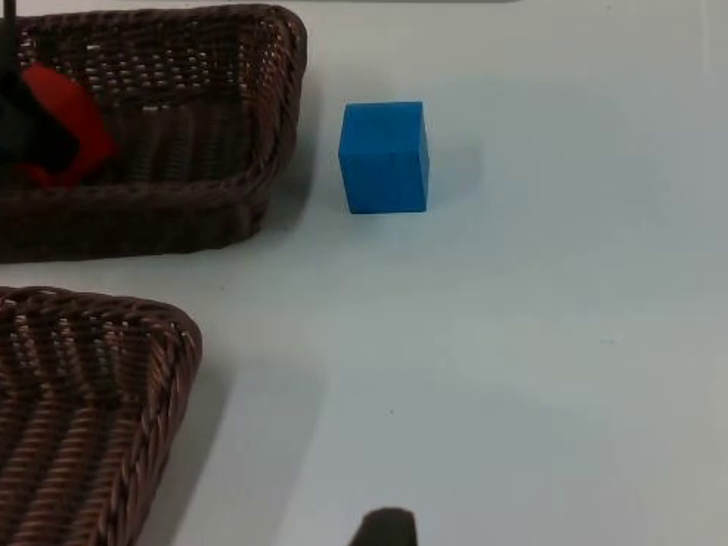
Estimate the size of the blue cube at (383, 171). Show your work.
Actual size ≈ 6.6 cm
Opposite edges: (382, 104), (385, 212)
Size in the image = √((385 − 382)² + (212 − 104)²) = 108 px
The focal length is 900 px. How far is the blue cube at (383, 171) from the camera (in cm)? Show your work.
Depth = focal length × actual size ÷ size in the image = 900 × 6.6 ÷ 108 = 55.0 cm
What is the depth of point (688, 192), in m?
0.568
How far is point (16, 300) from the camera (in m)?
0.454
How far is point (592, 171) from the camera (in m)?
0.586
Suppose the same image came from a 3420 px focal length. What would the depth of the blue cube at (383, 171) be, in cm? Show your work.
Depth = focal length × actual size ÷ size in the image = 3420 × 6.6 ÷ 108 = 209.0 cm
